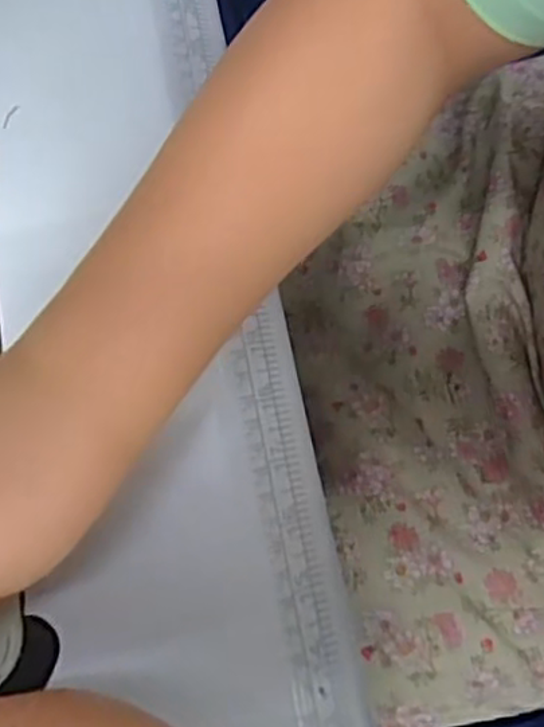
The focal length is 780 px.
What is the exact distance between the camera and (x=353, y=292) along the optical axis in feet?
1.738

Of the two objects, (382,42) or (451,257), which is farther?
(451,257)

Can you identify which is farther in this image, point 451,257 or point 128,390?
point 451,257

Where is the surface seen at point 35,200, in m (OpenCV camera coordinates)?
(-0.109, -0.076, 0.356)

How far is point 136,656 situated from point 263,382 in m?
0.113

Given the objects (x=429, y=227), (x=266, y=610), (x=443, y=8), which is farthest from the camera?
(x=429, y=227)

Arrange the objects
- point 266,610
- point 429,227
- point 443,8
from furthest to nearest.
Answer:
point 429,227 → point 266,610 → point 443,8

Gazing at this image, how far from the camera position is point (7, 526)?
0.260 meters

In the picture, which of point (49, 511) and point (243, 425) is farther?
point (243, 425)

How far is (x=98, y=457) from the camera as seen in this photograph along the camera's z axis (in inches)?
10.65

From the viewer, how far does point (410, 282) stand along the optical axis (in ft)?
1.692

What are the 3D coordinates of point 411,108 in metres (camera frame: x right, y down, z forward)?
(0.053, -0.096, 0.280)

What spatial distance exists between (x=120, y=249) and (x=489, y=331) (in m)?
0.284

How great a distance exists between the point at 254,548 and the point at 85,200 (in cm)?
16.7

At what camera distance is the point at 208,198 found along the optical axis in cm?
26.7

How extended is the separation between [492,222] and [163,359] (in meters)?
0.282

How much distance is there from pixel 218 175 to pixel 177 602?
0.559 feet

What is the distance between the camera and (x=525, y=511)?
475 millimetres

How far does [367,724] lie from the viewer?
36.1 cm

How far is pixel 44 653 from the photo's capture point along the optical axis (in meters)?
0.337

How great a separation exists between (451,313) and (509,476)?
0.331 feet

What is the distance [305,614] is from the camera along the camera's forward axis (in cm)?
35.0

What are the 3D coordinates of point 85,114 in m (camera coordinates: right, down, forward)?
(-0.090, -0.119, 0.359)
